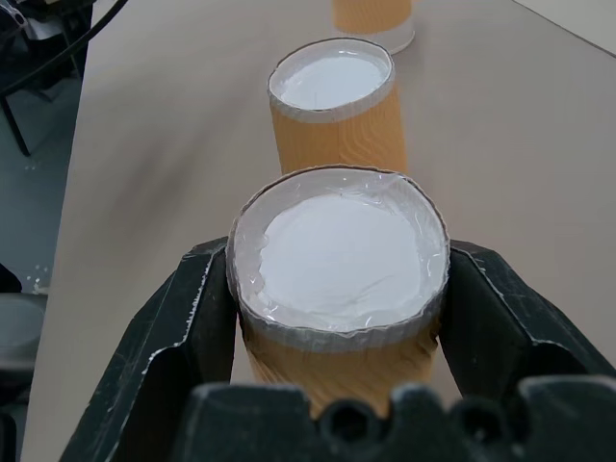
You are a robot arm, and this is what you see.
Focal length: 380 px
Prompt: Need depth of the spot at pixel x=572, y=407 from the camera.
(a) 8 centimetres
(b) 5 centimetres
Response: (b)

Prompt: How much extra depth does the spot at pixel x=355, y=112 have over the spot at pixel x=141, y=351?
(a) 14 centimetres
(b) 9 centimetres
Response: (b)

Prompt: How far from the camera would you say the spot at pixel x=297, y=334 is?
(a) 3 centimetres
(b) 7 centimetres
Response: (b)

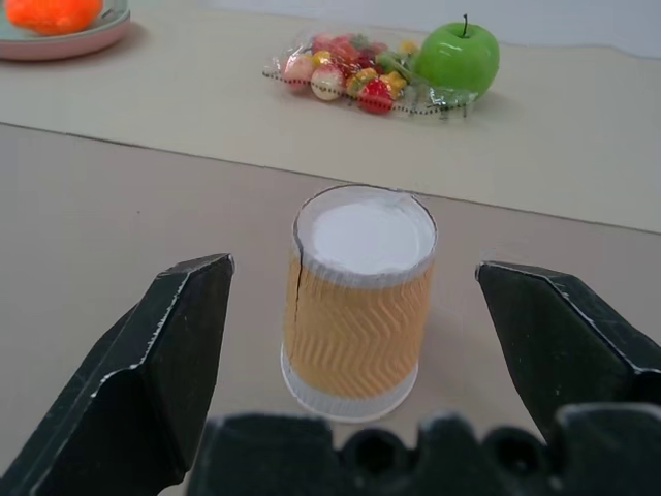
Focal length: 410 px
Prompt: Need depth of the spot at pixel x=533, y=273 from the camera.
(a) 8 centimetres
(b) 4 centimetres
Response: (a)

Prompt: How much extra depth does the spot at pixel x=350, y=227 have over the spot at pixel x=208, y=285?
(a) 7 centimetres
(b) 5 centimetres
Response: (a)

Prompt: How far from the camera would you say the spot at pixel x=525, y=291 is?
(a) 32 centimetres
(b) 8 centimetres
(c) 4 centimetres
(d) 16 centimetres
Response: (b)

